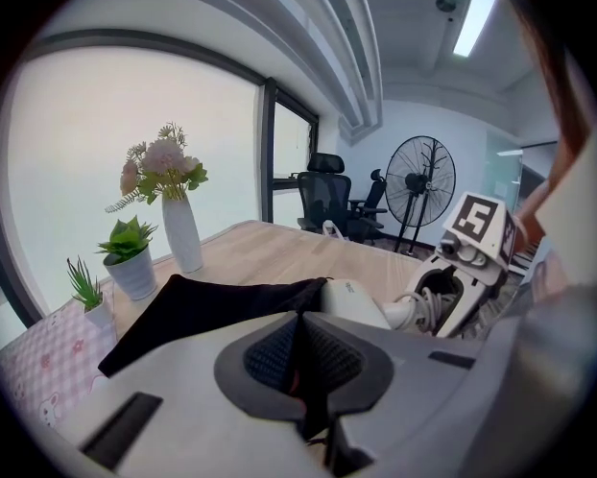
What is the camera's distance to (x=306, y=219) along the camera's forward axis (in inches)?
40.48

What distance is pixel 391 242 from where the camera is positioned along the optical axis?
2.433 metres

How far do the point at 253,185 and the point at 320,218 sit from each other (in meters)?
0.642

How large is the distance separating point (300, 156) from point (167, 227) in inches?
66.23

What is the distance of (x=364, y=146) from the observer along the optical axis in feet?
7.365

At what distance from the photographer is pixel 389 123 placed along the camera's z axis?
1.888 m

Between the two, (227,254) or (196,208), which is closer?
(227,254)

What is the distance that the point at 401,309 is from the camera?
0.140 meters

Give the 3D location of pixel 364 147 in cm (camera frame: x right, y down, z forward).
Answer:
(119.7, -168.0, 225.1)

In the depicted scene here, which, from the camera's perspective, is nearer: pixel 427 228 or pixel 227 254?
pixel 227 254

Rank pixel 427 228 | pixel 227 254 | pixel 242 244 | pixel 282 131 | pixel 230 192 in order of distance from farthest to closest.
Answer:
pixel 427 228 > pixel 282 131 > pixel 230 192 > pixel 242 244 > pixel 227 254

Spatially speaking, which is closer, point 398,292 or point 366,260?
point 398,292

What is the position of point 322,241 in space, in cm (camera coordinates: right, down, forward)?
(8.9, 0.9, 51.8)

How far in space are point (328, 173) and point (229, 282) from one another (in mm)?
1274

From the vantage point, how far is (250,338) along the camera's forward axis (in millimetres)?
66

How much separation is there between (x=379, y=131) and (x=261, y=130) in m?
2.276

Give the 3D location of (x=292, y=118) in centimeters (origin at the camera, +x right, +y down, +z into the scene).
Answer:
(-6.6, -126.1, 125.6)

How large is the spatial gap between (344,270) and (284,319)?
11.71 inches

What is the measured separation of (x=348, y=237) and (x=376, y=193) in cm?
123.6

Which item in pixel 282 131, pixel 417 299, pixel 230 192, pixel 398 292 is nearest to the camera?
pixel 417 299

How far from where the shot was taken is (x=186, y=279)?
0.261 meters

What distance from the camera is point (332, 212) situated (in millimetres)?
1317

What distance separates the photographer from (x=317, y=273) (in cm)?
34.6
